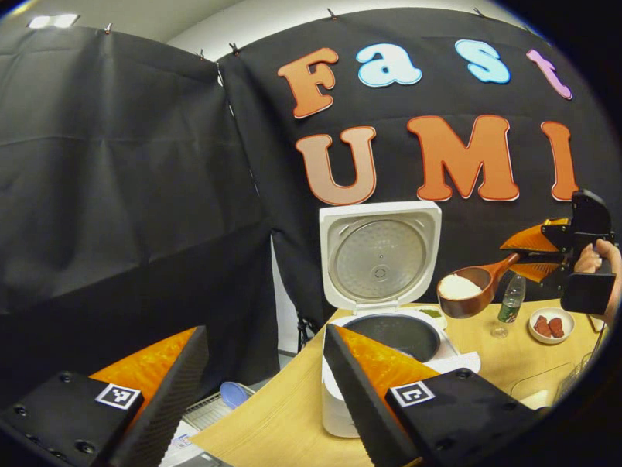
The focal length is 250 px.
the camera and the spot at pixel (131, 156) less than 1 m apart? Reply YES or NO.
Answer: YES
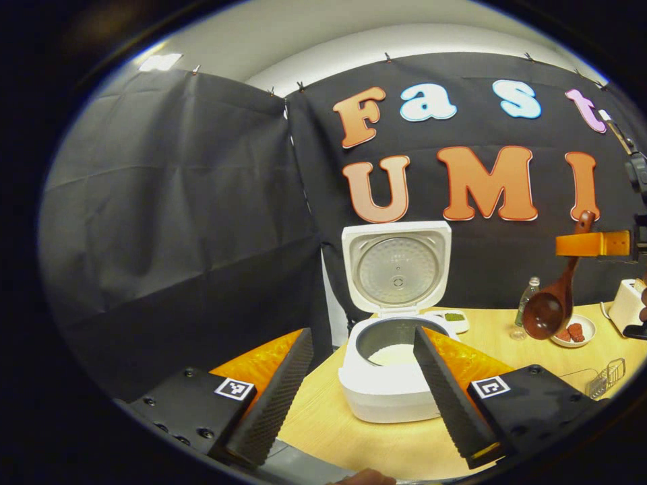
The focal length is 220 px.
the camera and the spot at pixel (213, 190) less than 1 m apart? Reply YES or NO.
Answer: YES
